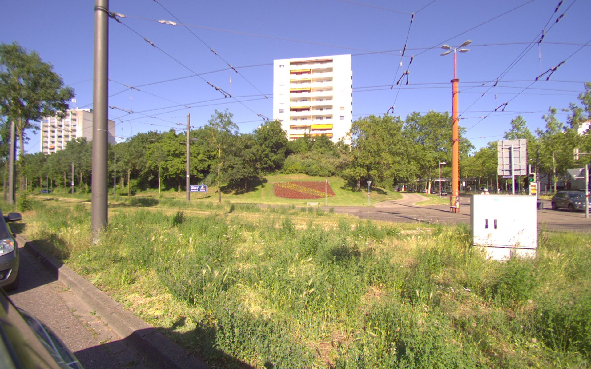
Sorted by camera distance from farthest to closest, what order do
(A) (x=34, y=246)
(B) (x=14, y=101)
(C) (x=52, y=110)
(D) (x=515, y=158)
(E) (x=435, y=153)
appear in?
(E) (x=435, y=153) → (D) (x=515, y=158) → (C) (x=52, y=110) → (B) (x=14, y=101) → (A) (x=34, y=246)

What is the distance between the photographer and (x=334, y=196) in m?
44.4

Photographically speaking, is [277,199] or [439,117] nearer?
[277,199]

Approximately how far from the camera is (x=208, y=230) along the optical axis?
7.16 meters

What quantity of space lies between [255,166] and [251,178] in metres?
10.6

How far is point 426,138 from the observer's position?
7099cm

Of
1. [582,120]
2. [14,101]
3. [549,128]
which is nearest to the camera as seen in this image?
[14,101]

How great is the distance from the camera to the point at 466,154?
70780mm

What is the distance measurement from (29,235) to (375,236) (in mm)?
9840

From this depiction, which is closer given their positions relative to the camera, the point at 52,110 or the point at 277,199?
the point at 52,110

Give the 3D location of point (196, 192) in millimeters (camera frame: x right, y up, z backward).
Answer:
(-13960, -1263, -45398)

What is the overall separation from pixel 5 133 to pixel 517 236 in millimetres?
32421

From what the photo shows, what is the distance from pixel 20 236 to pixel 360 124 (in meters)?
43.3

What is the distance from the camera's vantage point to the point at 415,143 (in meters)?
73.9

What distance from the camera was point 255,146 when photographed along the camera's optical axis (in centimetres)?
4614

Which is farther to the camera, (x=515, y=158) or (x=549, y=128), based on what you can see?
(x=549, y=128)

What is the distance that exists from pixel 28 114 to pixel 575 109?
170 ft

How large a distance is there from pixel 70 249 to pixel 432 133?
74831 mm

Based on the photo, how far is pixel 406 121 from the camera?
73.4m

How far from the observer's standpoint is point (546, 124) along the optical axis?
4409 centimetres

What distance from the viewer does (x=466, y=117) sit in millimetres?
23427

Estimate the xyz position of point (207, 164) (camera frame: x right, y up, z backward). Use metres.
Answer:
(-15.05, 3.25, -55.16)

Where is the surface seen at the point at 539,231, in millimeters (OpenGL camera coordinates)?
(5031, -936, -6220)
